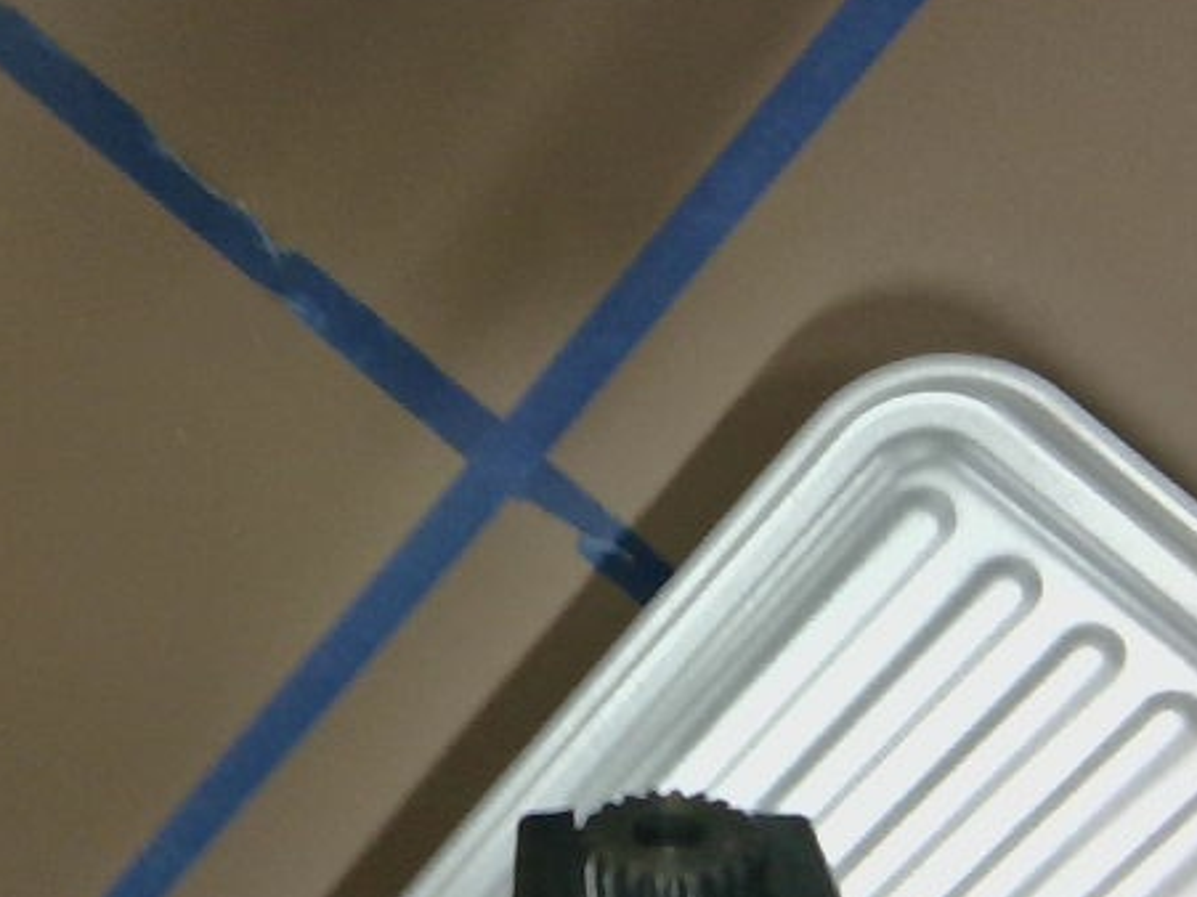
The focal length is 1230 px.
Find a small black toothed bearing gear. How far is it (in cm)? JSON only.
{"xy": [670, 858], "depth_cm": 14.3}
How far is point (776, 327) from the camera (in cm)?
21.2
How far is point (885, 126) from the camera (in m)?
0.202
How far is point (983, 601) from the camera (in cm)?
22.0
